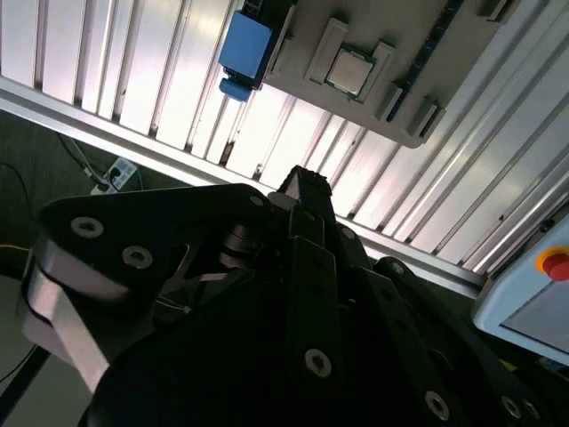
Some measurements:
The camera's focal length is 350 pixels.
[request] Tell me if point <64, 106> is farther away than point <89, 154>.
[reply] Nope.
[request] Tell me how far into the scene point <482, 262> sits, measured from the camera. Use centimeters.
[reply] 44.1 cm.
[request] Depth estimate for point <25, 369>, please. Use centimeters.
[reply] 97.8 cm.
